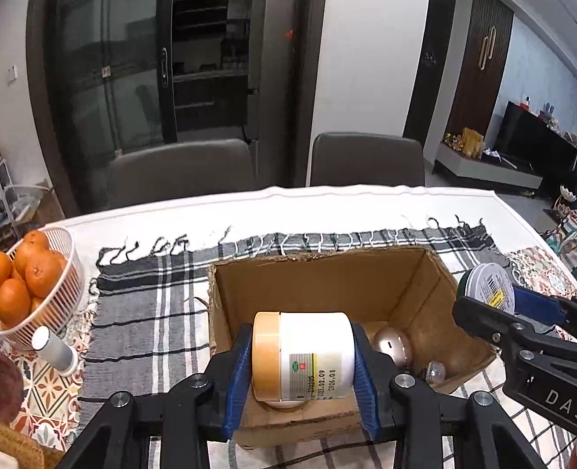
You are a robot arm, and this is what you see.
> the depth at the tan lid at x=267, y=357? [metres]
0.089 m
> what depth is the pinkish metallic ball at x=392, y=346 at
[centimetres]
28.9 cm
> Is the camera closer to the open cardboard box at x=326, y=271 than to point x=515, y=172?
Yep
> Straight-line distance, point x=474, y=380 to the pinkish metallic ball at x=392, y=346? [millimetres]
160 mm
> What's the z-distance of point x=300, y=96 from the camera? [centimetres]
126.5 cm
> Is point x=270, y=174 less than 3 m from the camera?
Yep
